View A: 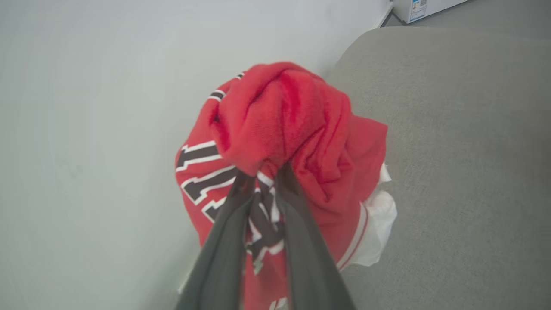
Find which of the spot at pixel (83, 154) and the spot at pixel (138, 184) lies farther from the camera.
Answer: The spot at pixel (138, 184), it's more distant.
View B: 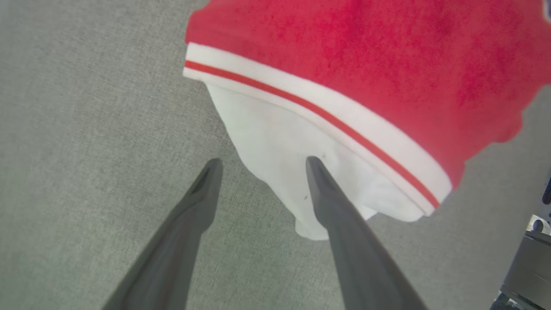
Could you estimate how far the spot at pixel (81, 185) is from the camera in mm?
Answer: It's about 145 millimetres away.
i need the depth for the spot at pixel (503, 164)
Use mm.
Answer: About 156 millimetres.
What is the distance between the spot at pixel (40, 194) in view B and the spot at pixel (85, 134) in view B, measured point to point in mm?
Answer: Close to 59 millimetres.
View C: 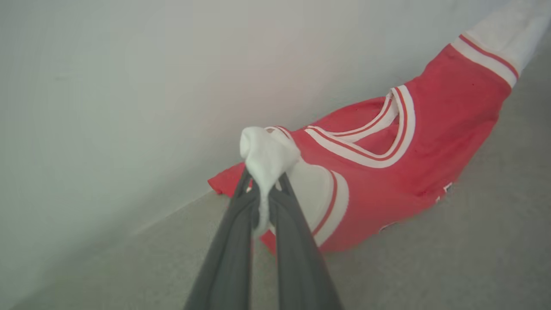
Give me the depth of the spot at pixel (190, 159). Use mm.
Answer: 412 millimetres.
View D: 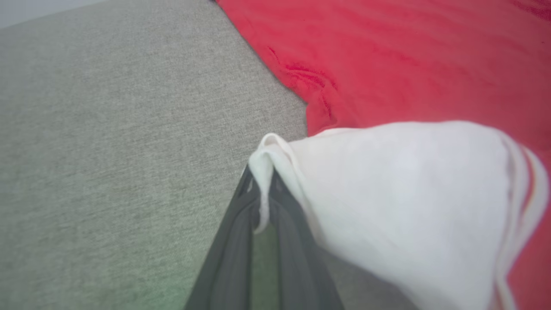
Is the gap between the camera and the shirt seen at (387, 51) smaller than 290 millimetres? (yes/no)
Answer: Yes
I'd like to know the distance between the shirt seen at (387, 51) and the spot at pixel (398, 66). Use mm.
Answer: I'd say 17 millimetres.
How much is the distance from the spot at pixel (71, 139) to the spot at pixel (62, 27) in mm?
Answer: approx 186 millimetres
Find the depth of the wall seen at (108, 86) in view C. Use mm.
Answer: Somewhere near 288 millimetres.
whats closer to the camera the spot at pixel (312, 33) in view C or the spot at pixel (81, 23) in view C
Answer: The spot at pixel (81, 23) in view C is closest.
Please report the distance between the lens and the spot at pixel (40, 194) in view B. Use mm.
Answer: I'd estimate 147 millimetres.
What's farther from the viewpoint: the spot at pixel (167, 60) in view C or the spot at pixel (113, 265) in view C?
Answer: The spot at pixel (167, 60) in view C is more distant.
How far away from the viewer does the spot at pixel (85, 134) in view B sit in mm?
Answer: I'd estimate 146 millimetres.
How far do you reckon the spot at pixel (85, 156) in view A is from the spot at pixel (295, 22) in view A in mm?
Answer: Around 521 millimetres.
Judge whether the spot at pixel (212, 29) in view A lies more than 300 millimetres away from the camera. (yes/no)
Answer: Yes
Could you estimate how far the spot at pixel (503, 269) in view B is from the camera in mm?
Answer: It's 157 millimetres away.
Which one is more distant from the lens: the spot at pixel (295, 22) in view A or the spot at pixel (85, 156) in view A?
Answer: The spot at pixel (295, 22) in view A, it's more distant.
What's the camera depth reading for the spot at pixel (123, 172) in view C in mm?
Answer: I'd say 374 millimetres.
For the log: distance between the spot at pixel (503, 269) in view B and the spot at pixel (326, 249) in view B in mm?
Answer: Around 155 millimetres.
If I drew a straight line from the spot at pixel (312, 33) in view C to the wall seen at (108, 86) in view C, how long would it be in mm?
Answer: Best guess: 328 millimetres.
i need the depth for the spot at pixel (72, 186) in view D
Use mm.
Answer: 112 millimetres.
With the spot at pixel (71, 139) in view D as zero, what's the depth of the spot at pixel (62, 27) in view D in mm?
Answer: It's 87 millimetres deeper.
